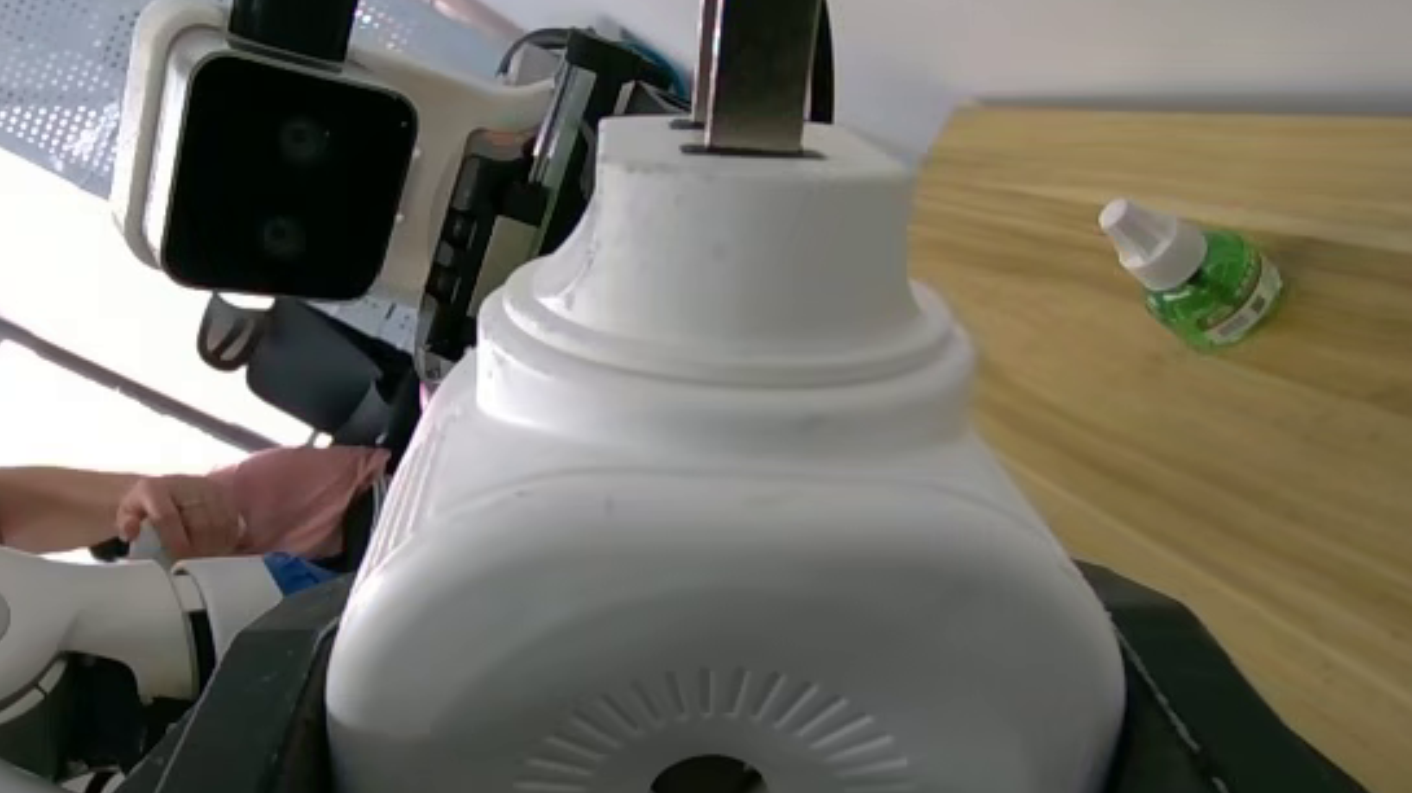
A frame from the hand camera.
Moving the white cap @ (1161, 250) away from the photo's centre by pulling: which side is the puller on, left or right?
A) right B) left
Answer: A)
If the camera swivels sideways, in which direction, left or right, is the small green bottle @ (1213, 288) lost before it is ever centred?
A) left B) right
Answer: A)
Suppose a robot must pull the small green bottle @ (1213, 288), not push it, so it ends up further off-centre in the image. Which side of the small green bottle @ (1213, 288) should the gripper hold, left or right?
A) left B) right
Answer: B)
